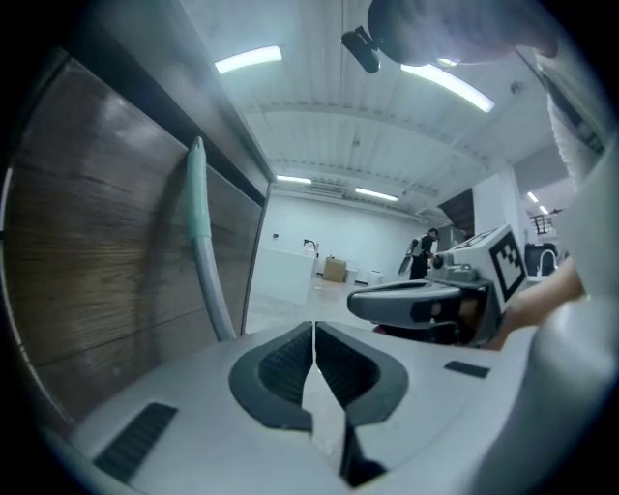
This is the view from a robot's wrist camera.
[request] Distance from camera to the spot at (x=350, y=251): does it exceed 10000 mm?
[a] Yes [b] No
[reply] [b]
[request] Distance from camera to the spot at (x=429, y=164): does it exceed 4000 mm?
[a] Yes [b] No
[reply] [b]
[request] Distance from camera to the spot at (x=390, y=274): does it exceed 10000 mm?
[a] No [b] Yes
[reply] [a]
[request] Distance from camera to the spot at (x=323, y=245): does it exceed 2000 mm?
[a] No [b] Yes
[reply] [b]
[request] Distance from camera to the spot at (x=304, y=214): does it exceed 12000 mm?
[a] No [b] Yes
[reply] [a]
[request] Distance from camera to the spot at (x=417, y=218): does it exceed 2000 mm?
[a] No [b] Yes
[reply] [b]
